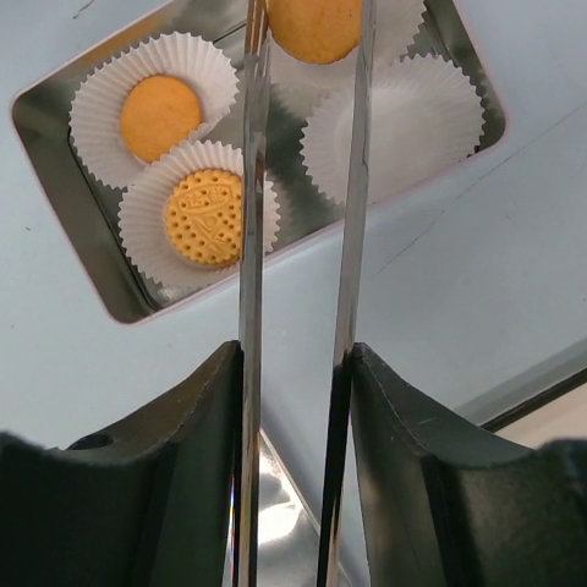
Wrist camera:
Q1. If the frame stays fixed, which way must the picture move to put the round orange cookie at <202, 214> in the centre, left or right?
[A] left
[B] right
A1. B

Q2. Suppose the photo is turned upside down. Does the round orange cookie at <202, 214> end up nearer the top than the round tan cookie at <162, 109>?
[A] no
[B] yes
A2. B

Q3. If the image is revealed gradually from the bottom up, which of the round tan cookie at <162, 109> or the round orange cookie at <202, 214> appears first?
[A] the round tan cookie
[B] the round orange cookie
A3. B

